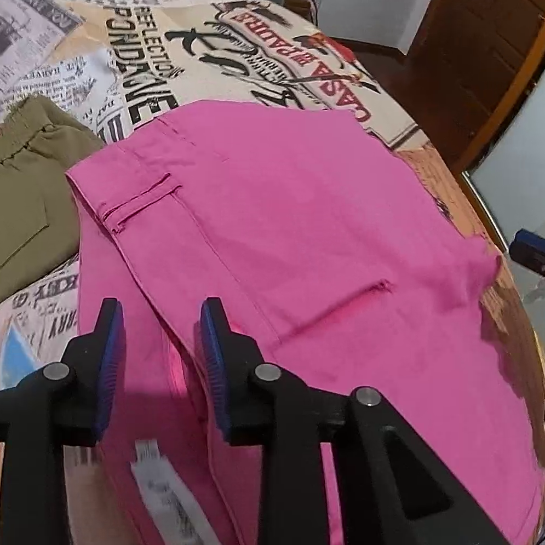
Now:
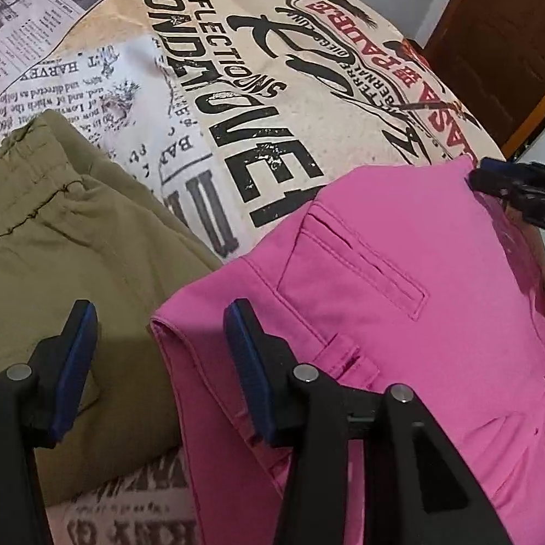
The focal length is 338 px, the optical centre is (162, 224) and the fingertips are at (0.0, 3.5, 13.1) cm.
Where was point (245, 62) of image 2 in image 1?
[171, 61]
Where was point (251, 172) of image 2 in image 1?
[139, 111]
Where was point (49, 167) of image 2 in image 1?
[36, 119]
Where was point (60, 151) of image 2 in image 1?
[43, 112]
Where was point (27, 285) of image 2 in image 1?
[18, 180]
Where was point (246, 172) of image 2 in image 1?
[137, 111]
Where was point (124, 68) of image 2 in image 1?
[89, 70]
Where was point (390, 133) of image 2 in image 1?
[261, 93]
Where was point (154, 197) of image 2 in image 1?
[92, 132]
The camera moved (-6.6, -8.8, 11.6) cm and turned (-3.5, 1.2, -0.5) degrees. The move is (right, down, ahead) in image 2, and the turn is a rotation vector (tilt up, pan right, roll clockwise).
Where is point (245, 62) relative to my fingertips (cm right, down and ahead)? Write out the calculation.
In image 1: (171, 61)
Lens distortion: too large to triangulate
Estimated depth ≈ 25.9 cm
Right of the camera ≈ 7.0 cm
Down from the camera ≈ -13.8 cm
Offset = (right, down, depth) − fingertips = (7.0, -13.8, 25.9) − (0.0, 3.5, 13.1) = (7.0, -17.3, 12.8) cm
If I closed now, would that point be between the fingertips? no
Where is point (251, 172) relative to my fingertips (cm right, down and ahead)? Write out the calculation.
In image 1: (139, 111)
Lens distortion: small
Without the rotation = (139, 111) rotated by (3.5, -1.2, 0.5) degrees = (132, 87)
Parallax in x = 132 − 251 = -119 px
Pixels from centre = 132 − 162 = -30 px
Depth = (focal length × move right − pixels from centre × move ahead) / parallax = (338 × (-6.6) − (-30) × 11.6) / (-119) = (-2230.8 − (-348)) / (-119) = -1882.8 / (-119) = 15.8 cm
Right of the camera ≈ 4.3 cm
Down from the camera ≈ -2.5 cm
Offset = (right, down, depth) − fingertips = (4.3, -2.5, 15.8) − (0.0, 3.5, 13.1) = (4.3, -6.0, 2.7) cm
If I closed now, would that point be between the fingertips? no
